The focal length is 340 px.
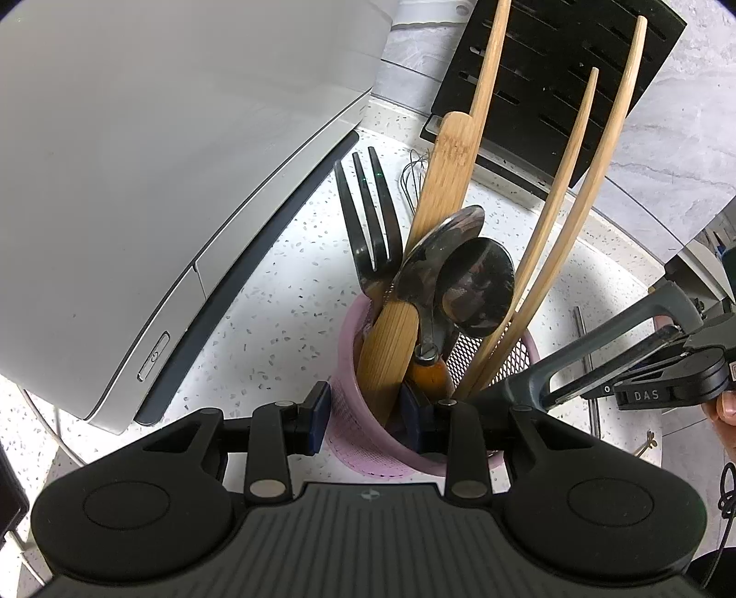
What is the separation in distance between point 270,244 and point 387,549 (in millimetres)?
236

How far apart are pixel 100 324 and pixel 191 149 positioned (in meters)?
0.077

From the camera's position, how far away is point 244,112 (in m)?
0.133

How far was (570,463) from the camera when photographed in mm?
64

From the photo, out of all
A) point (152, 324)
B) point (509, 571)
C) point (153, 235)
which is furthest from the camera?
point (152, 324)

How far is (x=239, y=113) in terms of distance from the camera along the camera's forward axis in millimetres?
131

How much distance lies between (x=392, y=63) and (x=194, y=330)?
1.022 ft

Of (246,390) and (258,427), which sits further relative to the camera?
(246,390)

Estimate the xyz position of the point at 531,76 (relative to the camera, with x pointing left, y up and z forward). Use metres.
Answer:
(-0.136, 0.193, 0.214)

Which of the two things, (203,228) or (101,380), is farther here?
(203,228)

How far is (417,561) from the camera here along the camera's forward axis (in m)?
0.044

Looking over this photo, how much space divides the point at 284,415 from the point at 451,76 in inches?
11.37

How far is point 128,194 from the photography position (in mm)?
89

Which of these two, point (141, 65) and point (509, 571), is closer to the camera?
point (509, 571)

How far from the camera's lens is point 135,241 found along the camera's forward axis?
0.105m

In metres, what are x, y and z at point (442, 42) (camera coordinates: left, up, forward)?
(-0.071, 0.257, 0.253)

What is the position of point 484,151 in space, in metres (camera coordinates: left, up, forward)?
(-0.113, 0.154, 0.299)

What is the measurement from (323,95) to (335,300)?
148mm

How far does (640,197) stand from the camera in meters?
0.295

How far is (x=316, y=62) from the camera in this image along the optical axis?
169 mm

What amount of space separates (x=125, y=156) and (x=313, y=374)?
0.166 metres

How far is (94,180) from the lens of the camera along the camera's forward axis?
7.0 centimetres

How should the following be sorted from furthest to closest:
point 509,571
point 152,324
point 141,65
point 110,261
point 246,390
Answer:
point 246,390 > point 152,324 > point 110,261 > point 141,65 > point 509,571
